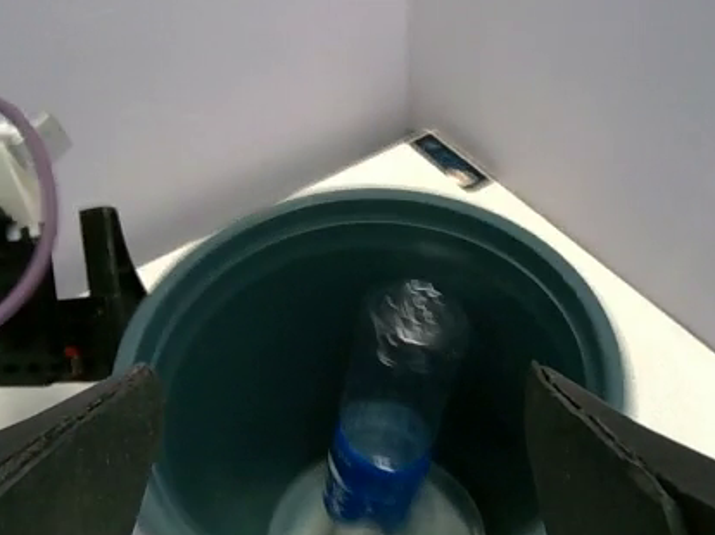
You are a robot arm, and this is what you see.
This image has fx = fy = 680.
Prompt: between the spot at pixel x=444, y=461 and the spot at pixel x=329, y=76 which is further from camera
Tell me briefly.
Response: It would be the spot at pixel x=329, y=76.

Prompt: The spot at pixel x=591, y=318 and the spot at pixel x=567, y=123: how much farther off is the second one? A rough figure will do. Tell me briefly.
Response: Around 0.31m, I think.

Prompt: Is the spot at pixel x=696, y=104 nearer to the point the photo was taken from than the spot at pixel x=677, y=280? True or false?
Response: true

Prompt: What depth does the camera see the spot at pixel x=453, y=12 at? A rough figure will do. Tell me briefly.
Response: About 0.70m.

